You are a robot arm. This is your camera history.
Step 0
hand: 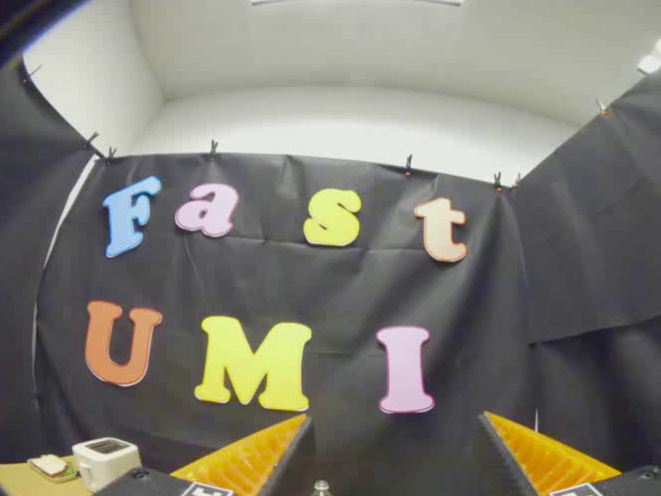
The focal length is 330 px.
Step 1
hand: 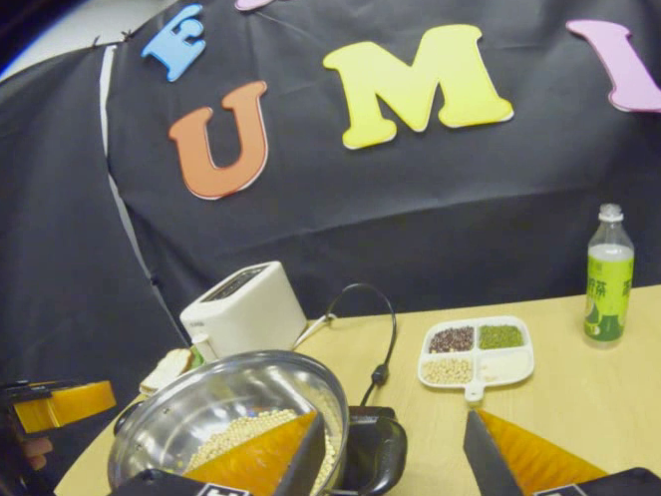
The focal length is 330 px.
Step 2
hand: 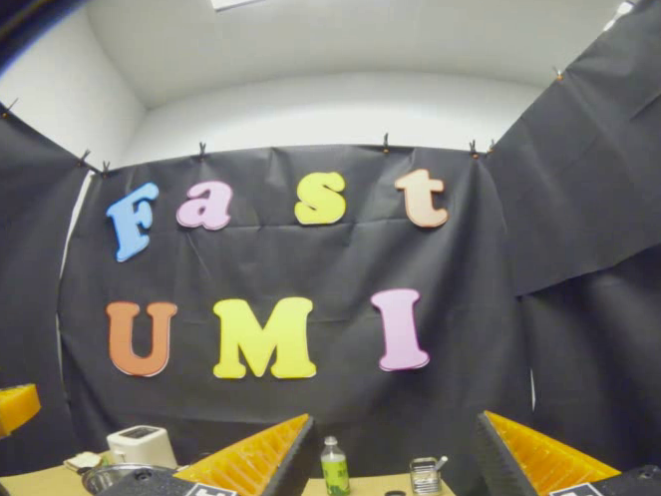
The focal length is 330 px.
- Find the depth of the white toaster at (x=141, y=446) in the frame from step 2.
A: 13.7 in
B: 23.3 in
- B
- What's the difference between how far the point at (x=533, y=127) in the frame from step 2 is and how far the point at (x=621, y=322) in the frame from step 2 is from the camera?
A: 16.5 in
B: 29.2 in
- A
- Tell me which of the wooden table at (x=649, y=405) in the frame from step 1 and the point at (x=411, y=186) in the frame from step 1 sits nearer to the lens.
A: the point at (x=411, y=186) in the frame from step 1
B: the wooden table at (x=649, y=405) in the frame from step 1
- B
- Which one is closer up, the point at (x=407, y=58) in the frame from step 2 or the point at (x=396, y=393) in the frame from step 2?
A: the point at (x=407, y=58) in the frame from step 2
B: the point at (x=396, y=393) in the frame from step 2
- B
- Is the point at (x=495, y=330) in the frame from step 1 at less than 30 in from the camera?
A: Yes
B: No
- A
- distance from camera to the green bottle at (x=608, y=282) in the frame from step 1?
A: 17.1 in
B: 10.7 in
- B
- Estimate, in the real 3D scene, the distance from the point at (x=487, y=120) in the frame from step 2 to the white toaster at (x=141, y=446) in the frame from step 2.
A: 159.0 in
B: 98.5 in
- B
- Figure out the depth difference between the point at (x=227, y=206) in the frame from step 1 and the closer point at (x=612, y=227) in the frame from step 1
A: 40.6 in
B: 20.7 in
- B
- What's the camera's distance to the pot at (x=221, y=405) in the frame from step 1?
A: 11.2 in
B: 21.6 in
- A
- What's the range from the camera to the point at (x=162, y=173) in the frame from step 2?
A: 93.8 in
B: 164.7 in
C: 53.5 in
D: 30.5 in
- C
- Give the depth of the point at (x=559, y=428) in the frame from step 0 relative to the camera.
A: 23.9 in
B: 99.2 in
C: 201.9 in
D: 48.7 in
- A
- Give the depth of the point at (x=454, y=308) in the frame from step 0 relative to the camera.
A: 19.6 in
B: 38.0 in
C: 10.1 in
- B
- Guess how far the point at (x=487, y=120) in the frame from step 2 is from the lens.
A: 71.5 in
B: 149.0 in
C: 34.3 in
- A
